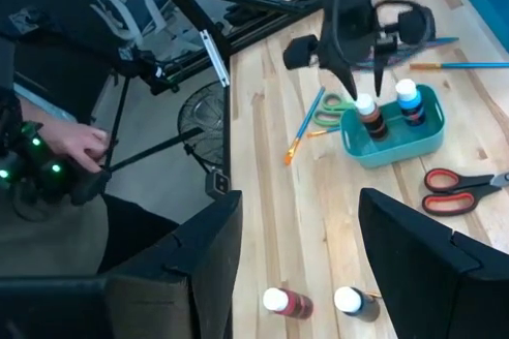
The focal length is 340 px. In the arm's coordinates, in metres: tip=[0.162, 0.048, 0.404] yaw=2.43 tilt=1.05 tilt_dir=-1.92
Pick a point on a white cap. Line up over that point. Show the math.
White cap: pixel (275, 298)
Going straight down, the gripper lands at: (462, 324)
Error right in the picture ≈ -0.202 m
Error up in the picture ≈ 0.032 m
Picture right, in the arm's axes = (cos(yaw), sin(yaw)) = (cos(2.43), sin(2.43)) = (-0.757, 0.653)
Picture up, in the arm's axes = (-sin(yaw), cos(yaw)) = (-0.653, -0.757)
Move = error right × picture right + error up × picture up = -0.202 × (-0.757, 0.653) + 0.032 × (-0.653, -0.757) = (0.132, -0.156) m
New position = tip + move = (0.162, 0.048) + (0.132, -0.156) = (0.294, -0.108) m
Distance to move = √(0.132² + (-0.156)²) = 0.204 m
Lined up before the move (within 0.02 m)? 0.204 ≥ 0.02, so no
